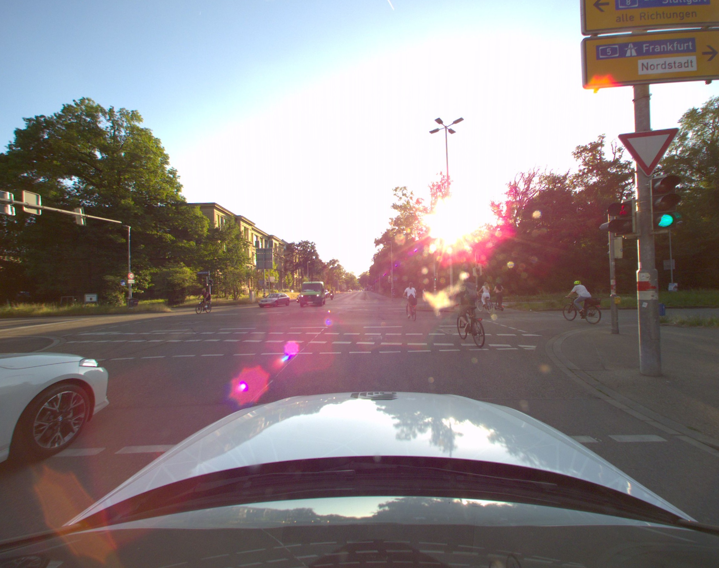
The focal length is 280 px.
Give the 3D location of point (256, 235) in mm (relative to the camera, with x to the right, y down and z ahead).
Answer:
(-24194, -11421, 67767)

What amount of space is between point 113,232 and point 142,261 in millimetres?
6517

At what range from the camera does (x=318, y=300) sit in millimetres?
25572

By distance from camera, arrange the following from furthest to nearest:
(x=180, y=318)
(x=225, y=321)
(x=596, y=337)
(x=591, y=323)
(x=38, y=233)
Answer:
(x=38, y=233), (x=180, y=318), (x=225, y=321), (x=591, y=323), (x=596, y=337)

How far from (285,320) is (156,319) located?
347 inches

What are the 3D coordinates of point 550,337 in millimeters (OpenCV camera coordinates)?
(5618, 1550, 8033)

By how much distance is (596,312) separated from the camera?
10.4 m

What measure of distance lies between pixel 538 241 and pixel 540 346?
29.3 meters

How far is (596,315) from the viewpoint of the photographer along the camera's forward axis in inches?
408

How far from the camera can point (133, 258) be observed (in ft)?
119

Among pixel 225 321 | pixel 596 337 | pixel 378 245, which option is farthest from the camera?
pixel 378 245

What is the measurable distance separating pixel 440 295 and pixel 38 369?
37422 mm

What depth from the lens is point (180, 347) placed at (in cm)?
822

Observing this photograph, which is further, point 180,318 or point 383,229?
point 383,229

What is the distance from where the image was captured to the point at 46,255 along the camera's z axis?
3024 cm

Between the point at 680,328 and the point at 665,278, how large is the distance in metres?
33.9

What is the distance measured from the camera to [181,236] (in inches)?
1789

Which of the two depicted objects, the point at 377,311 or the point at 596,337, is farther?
the point at 377,311

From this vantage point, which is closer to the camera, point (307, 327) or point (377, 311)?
point (307, 327)

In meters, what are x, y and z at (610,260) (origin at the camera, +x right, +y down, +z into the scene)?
(27.54, -2.52, 29.78)

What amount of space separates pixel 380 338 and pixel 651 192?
6.61 metres

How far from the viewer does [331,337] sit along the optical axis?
9.00 meters

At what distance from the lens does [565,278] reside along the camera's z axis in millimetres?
32578
